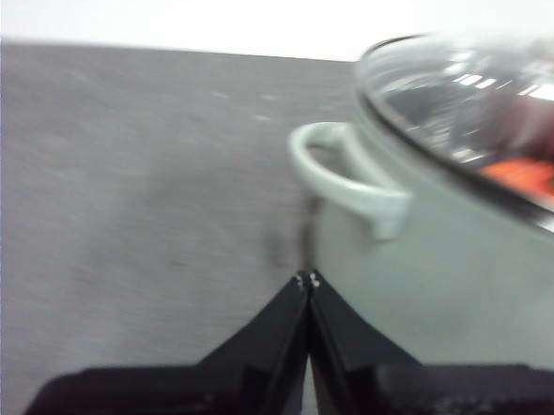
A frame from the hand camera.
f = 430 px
Is the pumpkin at pixel (549, 176) inside 300 mm of the manipulator's finger tips? Answer yes or no.
=> yes
